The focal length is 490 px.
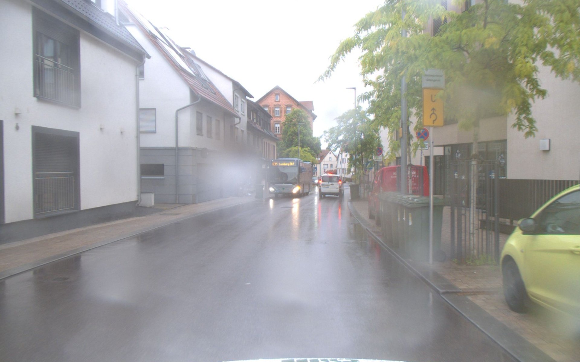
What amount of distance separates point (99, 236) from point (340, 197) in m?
27.9

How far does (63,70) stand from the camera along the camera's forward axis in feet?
45.6

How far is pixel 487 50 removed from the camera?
25.4 feet

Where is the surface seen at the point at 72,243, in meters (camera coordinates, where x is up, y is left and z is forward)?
(-1.46, 5.18, 11.38)

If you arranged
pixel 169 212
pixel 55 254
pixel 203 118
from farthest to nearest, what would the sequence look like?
pixel 203 118, pixel 169 212, pixel 55 254

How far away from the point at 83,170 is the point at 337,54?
9.51 m

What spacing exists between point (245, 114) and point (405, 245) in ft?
121

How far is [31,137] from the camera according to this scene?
39.0 feet

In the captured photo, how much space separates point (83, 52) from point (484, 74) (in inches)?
461

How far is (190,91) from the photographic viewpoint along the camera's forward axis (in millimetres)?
26325

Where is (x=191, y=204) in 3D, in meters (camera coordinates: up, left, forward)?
(-1.36, 5.45, 25.86)

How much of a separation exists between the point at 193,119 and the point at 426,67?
20408 mm

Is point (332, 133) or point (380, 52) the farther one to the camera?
point (332, 133)

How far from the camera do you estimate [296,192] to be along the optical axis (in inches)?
1542

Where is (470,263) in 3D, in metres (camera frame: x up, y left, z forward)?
(-1.42, -3.05, 8.49)

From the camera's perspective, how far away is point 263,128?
184 ft

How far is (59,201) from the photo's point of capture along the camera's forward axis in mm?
13453

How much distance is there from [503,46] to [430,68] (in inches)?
46.6

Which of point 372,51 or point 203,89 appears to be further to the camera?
point 203,89

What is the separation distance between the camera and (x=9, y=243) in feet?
36.5

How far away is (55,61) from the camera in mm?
13374

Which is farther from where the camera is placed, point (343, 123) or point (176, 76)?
point (343, 123)

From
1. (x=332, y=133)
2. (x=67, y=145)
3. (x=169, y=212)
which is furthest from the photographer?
(x=332, y=133)
